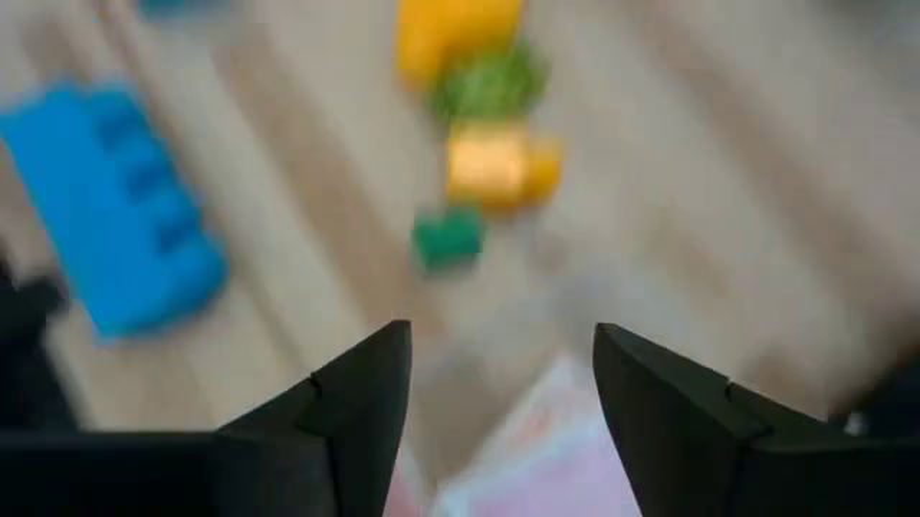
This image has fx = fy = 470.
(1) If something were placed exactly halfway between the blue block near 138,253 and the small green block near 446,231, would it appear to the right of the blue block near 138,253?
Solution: Yes
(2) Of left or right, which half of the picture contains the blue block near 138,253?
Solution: Left
